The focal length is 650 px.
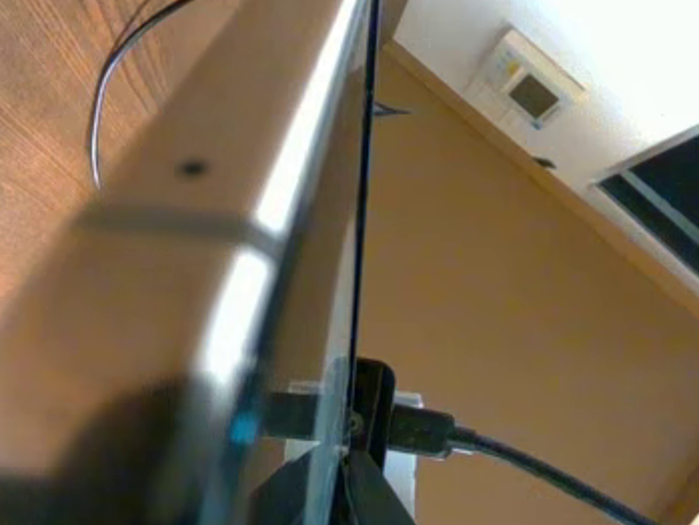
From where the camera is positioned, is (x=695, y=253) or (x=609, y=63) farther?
(x=695, y=253)

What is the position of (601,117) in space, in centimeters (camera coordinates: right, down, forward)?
(31.4, -18.2, 83.3)

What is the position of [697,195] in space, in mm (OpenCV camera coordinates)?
(451, -87, 872)

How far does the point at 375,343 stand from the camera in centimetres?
94.1

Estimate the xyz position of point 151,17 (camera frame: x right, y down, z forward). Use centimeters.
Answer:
(-11.9, -14.8, 38.1)

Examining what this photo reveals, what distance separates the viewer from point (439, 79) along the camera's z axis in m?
1.035

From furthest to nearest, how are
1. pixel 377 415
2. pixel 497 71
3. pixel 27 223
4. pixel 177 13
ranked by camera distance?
pixel 497 71, pixel 27 223, pixel 177 13, pixel 377 415

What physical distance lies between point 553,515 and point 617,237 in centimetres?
42.8

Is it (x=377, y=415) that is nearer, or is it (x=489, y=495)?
(x=377, y=415)

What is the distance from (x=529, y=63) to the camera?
2.721ft

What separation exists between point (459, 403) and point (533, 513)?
0.188 m

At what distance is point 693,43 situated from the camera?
0.644 metres

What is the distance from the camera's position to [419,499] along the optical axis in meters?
0.920

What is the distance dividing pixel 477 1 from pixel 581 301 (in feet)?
1.543

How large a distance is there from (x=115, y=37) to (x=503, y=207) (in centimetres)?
74.7

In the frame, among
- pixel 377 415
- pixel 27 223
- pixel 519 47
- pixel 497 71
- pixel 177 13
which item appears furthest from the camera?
pixel 497 71

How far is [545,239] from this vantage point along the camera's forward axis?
1017 mm

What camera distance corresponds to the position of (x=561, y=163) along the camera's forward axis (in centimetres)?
99.0

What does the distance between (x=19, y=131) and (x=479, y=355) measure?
74.5cm

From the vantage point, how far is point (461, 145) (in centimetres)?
102.5

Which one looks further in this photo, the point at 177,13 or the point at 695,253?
the point at 695,253

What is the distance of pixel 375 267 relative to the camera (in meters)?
0.959

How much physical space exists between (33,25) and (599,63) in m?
0.643
